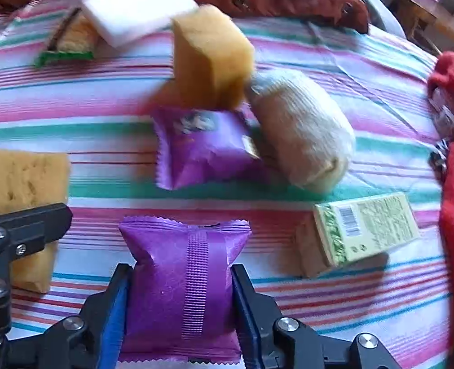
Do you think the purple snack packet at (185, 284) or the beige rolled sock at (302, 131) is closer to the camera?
The purple snack packet.

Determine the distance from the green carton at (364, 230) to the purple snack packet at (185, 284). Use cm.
9.0 cm.

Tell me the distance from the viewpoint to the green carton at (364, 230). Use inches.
4.9 in.

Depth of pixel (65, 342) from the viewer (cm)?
5.7 cm.

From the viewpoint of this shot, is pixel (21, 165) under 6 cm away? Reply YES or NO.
NO.

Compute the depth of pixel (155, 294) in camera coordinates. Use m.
0.089 m.

